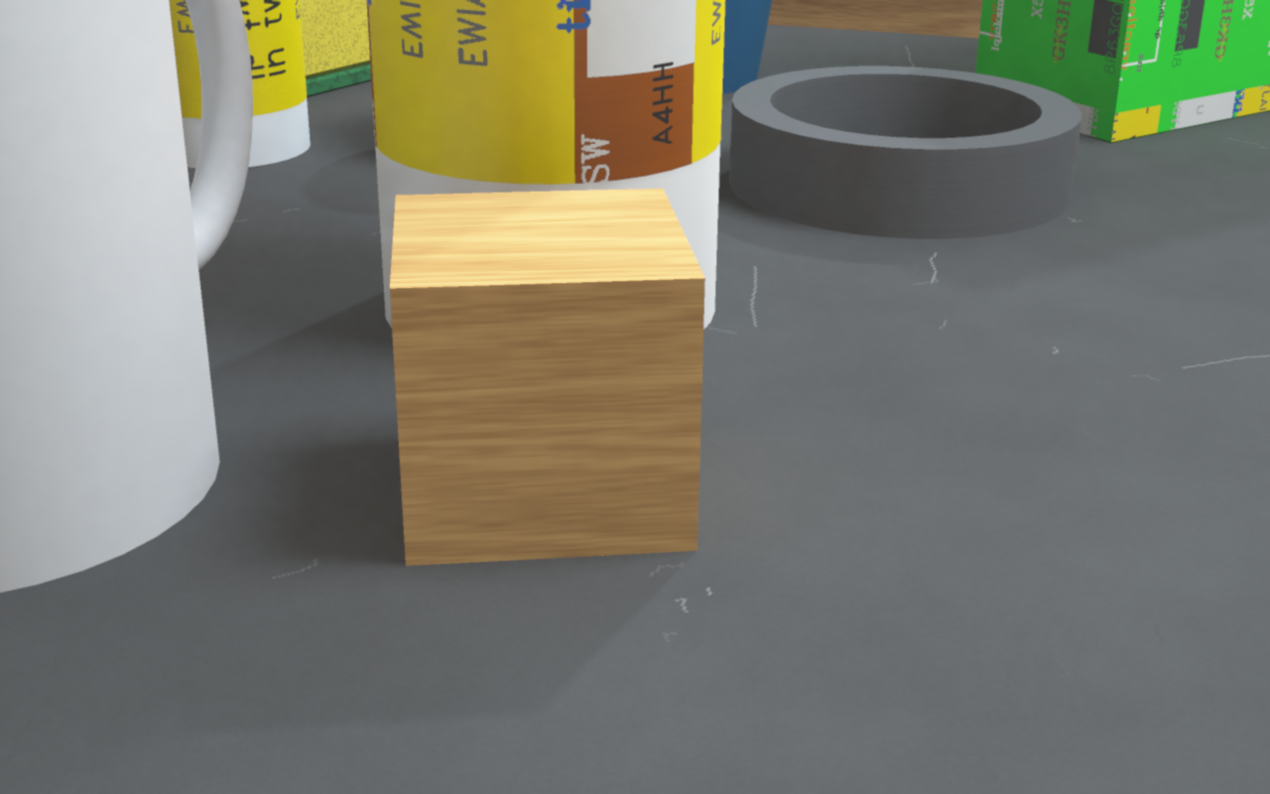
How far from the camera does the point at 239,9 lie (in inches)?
12.18

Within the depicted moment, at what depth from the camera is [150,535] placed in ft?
0.861

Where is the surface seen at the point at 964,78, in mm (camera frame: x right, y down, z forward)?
(100, -96, 475)

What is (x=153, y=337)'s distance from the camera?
10.01 inches

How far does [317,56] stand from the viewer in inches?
21.44

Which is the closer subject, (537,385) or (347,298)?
(537,385)

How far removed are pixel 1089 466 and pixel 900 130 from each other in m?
0.218

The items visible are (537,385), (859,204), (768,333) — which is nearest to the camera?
(537,385)

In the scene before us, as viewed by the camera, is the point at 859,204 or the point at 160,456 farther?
the point at 859,204

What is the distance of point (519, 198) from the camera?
0.914 feet

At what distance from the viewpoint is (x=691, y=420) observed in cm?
25.1

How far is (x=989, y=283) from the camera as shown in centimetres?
38.1

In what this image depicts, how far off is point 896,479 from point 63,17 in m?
0.158

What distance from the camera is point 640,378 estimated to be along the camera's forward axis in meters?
0.247

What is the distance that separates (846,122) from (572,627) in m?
0.283

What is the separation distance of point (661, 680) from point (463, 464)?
0.160 ft

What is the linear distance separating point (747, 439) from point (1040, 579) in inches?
2.65

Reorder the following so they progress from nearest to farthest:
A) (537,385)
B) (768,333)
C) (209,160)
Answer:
1. (537,385)
2. (209,160)
3. (768,333)

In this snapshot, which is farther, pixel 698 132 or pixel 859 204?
pixel 859 204

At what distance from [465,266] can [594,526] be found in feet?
0.155

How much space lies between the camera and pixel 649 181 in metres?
0.321

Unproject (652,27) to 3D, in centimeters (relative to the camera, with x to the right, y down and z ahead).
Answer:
(0.3, -7.2, 30.8)

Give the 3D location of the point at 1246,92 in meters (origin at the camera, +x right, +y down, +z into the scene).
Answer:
(0.206, -0.102, 0.529)
